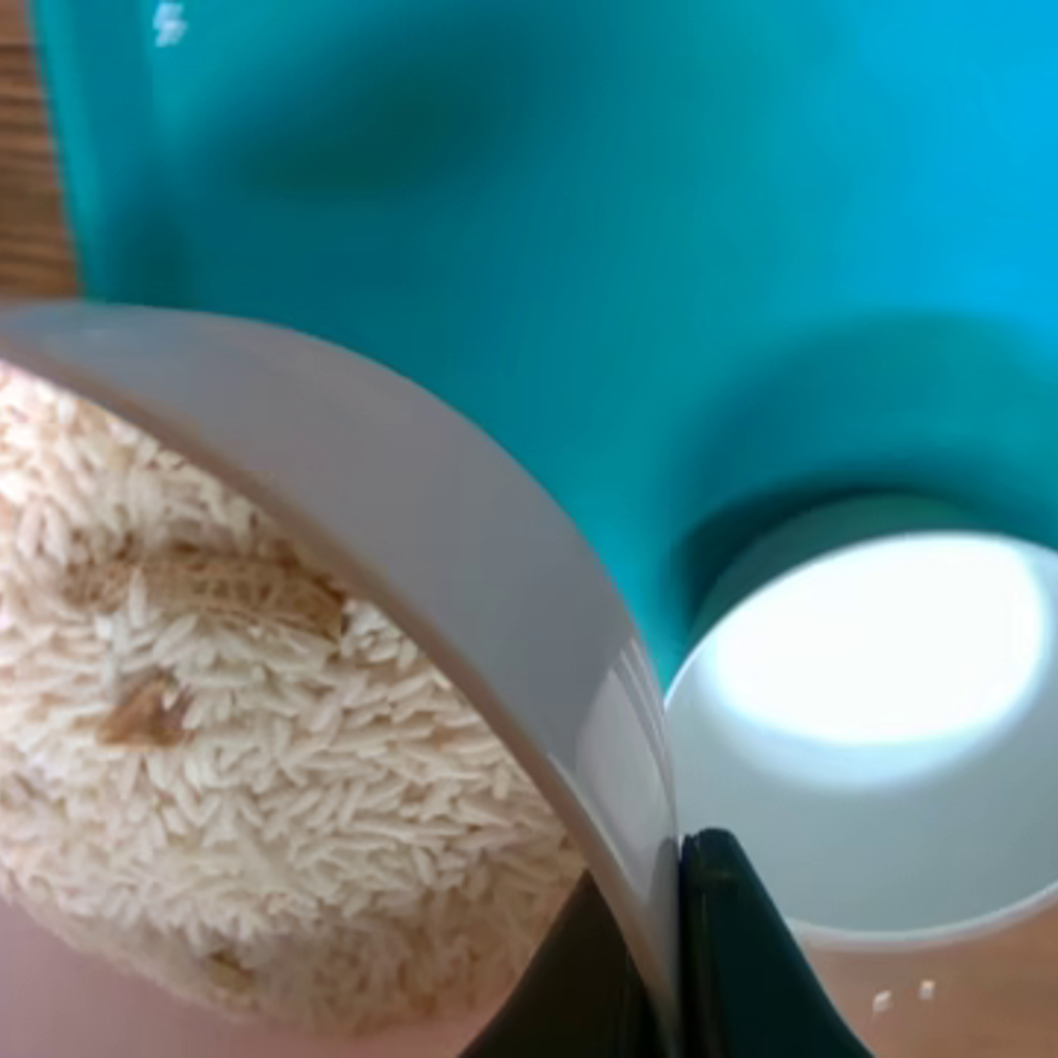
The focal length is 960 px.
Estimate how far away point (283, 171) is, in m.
0.207
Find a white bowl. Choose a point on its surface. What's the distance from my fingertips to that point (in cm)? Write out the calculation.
Where the fingertips would meet: pixel (663, 870), depth: about 9.5 cm
White bowl: pixel (921, 718), depth: about 27.2 cm
Ahead = object depth - fingertip depth = 27.2 - 9.5 = 17.7 cm
Right of the fingertips: about 7.2 cm
Down from the fingertips: about 1.9 cm
Total distance = sqrt(ahead^2 + right^2 + down^2) = sqrt(17.7^2 + 7.2^2 + 1.9^2) = 19.2 cm
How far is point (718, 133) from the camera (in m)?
0.204
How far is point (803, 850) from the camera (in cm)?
26.0
